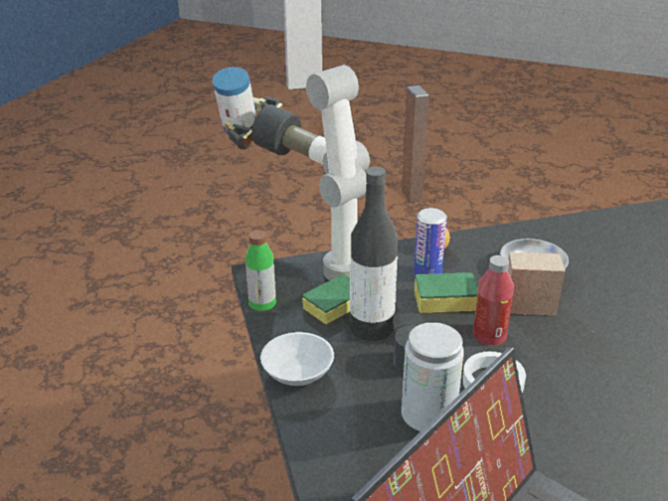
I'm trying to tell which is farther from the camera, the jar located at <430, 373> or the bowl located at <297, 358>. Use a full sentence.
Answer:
In this photo, of the jar located at <430, 373> and the bowl located at <297, 358>, the more distant one is the bowl.
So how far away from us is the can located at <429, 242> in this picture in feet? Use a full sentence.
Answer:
In camera coordinates, the can located at <429, 242> has a depth of 4.5 feet.
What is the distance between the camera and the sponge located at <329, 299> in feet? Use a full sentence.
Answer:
In this image, the depth of the sponge located at <329, 299> is roughly 4.3 feet.
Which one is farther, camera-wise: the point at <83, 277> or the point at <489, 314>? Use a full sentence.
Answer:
Between the point at <489, 314> and the point at <83, 277>, the one that lies farther from the camera is the point at <83, 277>.
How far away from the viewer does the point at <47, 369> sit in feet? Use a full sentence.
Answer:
From the viewpoint of this photo, the point at <47, 369> is 7.3 feet away.
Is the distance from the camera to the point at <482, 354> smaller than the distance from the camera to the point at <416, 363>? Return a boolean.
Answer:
false
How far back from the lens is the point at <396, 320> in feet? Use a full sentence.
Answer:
In this image, the depth of the point at <396, 320> is roughly 4.3 feet.
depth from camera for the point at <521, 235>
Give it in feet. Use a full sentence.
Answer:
Relative to the camera, the point at <521, 235> sits at a depth of 5.1 feet.
